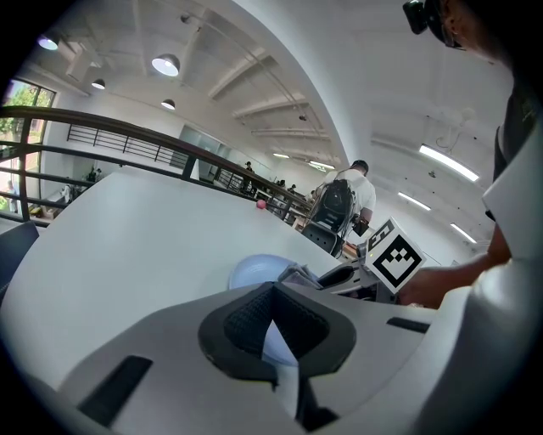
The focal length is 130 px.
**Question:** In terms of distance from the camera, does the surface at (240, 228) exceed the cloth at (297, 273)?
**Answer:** yes

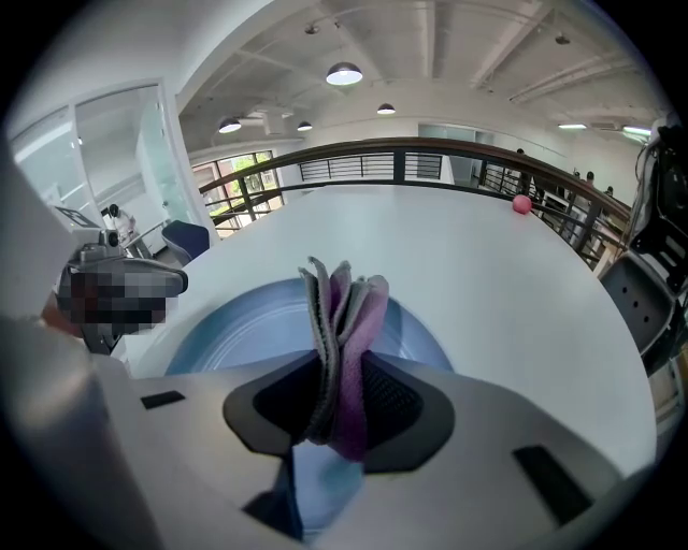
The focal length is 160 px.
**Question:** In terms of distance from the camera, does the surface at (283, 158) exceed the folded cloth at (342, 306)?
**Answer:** yes

